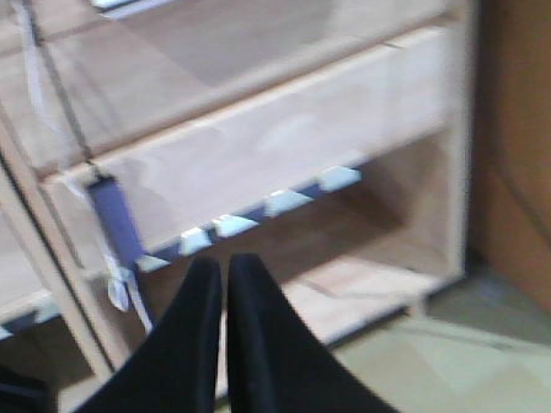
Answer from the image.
Q: Give me the range from the camera to the charger located at x=114, y=228. Measure in centimetres. Answer in JSON.
A: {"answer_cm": 70.0}
Q: Depth-wise, the shelf located at x=250, y=143 or the spot at pixel x=399, y=150: which comes first? Answer in JSON.
A: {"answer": "shelf located at x=250, y=143"}
Q: What's the camera's distance to the spot at pixel x=330, y=279, in centimetres? Answer in JSON.
A: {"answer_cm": 116.4}
Q: The spot at pixel x=412, y=380 — depth, in centimetres? Answer in JSON.
A: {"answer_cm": 114.3}
Q: What's the range from the camera to the spot at pixel x=329, y=307, in centimetres? Answer in JSON.
A: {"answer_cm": 112.1}
Q: is the camera less than 130 centimeters away from the spot at pixel x=461, y=26
Answer in JSON.
A: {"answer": true}
